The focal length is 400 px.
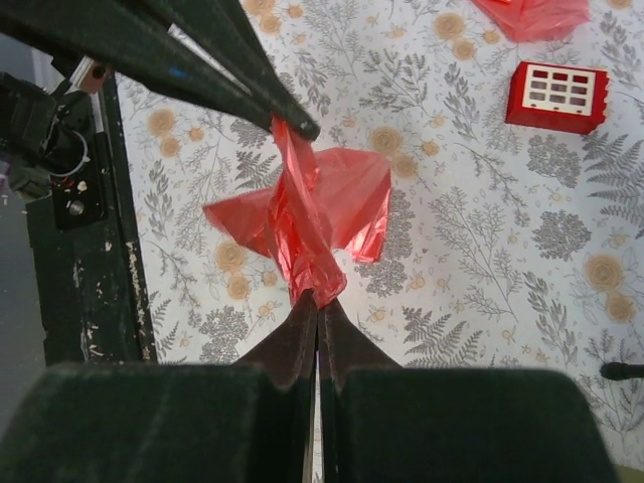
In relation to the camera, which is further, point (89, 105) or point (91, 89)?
point (89, 105)

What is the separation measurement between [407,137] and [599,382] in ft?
1.14

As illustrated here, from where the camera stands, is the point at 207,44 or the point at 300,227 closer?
the point at 207,44

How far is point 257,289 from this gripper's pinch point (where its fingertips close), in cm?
33.6

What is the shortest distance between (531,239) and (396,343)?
7.67 inches

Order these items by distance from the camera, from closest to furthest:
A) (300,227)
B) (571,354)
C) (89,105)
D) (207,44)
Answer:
(207,44)
(300,227)
(571,354)
(89,105)

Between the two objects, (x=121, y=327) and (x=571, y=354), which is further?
(x=121, y=327)

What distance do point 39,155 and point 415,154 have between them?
0.44m

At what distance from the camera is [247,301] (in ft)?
1.55

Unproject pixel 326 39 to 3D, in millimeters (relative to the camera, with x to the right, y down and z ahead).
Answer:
(6, -279, 532)

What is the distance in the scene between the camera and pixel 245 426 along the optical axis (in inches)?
1.30

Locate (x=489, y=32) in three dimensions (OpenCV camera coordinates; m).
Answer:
(0.217, -0.276, 0.507)

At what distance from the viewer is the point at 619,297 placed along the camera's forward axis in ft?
1.40

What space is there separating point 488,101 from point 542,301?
0.821 ft

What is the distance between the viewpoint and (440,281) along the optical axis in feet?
1.48

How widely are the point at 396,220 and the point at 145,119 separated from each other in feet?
1.21

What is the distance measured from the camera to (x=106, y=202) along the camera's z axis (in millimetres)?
522

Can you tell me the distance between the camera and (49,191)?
0.54m

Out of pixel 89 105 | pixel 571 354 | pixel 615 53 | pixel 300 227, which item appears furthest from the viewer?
pixel 89 105

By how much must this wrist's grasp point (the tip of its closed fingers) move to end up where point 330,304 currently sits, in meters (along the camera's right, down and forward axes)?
(0.004, -0.001, -0.024)

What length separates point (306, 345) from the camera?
9.2cm

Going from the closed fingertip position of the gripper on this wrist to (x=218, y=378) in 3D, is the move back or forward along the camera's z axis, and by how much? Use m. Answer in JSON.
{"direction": "back", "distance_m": 0.116}

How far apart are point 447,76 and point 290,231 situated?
0.44 meters

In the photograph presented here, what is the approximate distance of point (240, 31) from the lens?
0.496 ft

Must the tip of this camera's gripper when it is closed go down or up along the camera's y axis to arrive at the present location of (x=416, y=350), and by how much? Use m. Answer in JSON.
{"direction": "down", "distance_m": 0.098}

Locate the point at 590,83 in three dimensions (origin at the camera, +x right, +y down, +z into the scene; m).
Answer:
(0.305, -0.185, 0.444)

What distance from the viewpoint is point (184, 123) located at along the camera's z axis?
0.53 m
